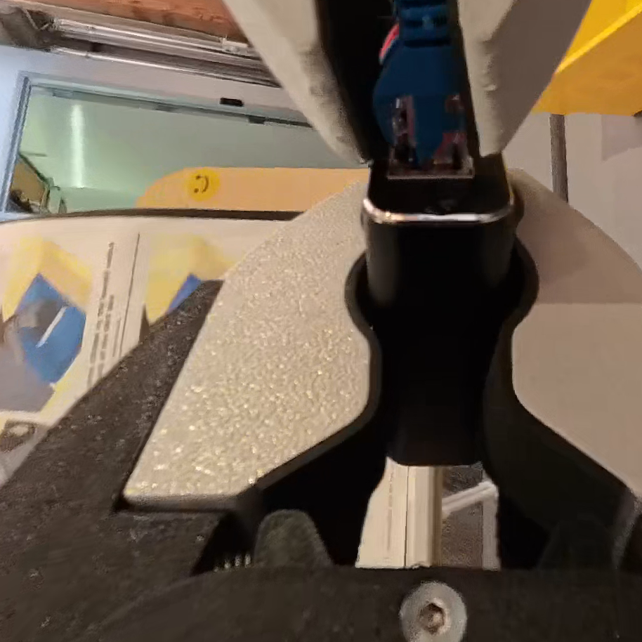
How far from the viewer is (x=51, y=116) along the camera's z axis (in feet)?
13.84

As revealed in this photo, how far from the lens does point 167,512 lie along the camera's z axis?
71mm

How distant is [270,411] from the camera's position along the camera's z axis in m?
0.08

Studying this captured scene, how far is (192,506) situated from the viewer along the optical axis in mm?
71

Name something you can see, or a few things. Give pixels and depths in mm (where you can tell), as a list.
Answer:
- small black switch (438, 270): 79 mm
- blue ethernet cord (425, 87)

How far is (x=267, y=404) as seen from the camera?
3.10 inches

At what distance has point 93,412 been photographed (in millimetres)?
82

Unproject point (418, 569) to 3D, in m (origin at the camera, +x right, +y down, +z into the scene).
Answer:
(0.010, 0.022, 0.057)

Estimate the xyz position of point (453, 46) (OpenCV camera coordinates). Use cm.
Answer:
(1.7, -3.5, 6.5)

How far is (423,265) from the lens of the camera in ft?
0.26

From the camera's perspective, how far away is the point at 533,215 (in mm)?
103
